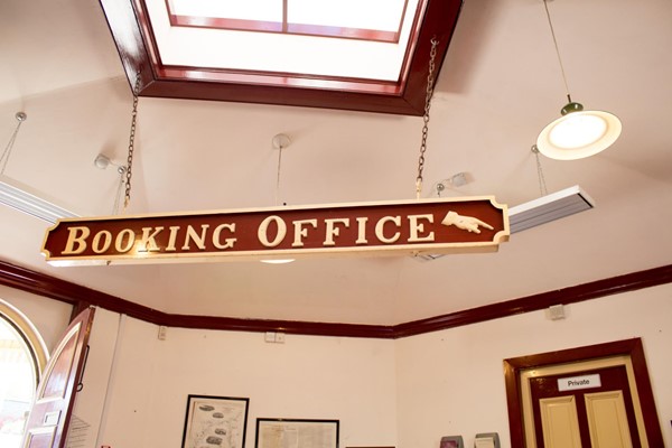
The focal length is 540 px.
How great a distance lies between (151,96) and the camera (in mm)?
4008

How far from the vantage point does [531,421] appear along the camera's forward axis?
5164 millimetres

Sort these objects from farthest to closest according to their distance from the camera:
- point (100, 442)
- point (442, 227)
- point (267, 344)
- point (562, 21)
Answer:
point (267, 344), point (100, 442), point (562, 21), point (442, 227)

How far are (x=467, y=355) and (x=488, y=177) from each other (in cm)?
214

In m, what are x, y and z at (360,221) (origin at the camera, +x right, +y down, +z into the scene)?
(0.10, -0.01, 2.16)

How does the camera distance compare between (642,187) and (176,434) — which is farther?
(176,434)

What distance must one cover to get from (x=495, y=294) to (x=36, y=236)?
4.36 m

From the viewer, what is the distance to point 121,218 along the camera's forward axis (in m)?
2.37

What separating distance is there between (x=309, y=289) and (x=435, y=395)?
5.79 feet

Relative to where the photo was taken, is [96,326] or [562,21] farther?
[96,326]

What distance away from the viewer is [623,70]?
11.6 feet

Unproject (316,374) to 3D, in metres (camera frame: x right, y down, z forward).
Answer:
(-0.22, 1.69, 6.12)

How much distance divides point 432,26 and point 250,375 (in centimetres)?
421

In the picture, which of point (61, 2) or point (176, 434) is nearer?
point (61, 2)

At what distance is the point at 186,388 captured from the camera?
5.80 metres

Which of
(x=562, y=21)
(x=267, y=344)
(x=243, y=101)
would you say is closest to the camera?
(x=562, y=21)

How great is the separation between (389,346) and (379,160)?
2670mm

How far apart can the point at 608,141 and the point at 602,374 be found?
110 inches

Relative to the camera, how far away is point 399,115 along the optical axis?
4.22 m

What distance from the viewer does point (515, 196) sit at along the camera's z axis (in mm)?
4641

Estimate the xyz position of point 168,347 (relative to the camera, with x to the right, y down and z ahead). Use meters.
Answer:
(-1.83, 1.36, 5.96)

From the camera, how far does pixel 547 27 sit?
339 centimetres

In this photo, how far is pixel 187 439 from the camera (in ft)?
18.3
